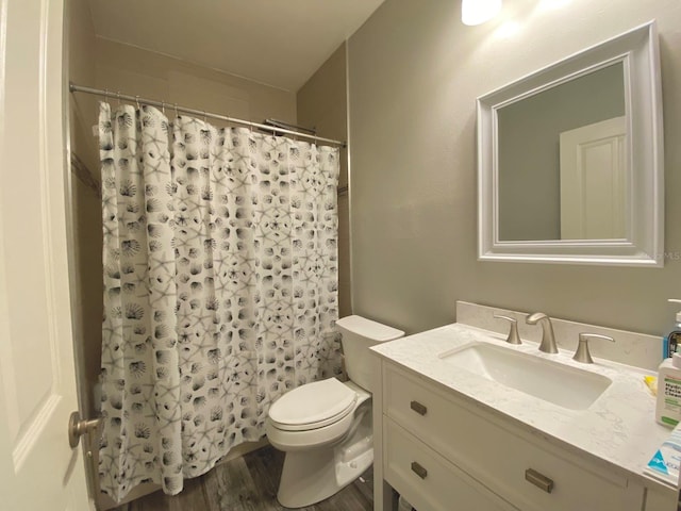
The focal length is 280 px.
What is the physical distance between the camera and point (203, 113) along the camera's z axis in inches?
59.2

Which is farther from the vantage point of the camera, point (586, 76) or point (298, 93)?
point (298, 93)

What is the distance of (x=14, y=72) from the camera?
39 centimetres

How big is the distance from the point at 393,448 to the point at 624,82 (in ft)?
4.53

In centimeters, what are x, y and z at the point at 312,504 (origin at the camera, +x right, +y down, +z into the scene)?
(-14, 120, 137)

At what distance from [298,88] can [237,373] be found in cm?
228

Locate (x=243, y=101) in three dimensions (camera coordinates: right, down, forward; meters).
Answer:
(-0.78, -1.23, 2.28)

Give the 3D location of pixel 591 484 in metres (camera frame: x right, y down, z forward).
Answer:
(0.49, 0.44, 0.55)

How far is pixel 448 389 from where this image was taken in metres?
0.79

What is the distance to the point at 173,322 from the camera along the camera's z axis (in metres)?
1.35

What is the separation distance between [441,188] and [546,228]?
478 millimetres

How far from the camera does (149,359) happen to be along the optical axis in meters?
1.40

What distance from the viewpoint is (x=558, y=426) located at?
23.9 inches

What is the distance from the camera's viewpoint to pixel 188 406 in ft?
4.77

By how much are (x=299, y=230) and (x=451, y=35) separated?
4.15 feet

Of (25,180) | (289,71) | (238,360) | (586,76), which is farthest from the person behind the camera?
(289,71)

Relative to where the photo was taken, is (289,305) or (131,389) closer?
(131,389)

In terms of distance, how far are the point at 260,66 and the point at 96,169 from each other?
1.33 metres

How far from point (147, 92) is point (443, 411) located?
2494 millimetres

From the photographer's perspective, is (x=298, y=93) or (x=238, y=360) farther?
(x=298, y=93)

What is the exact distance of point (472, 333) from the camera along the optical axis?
117cm

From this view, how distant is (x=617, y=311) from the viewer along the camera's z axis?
874 millimetres

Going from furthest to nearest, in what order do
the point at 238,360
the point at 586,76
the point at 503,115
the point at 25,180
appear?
1. the point at 238,360
2. the point at 503,115
3. the point at 586,76
4. the point at 25,180
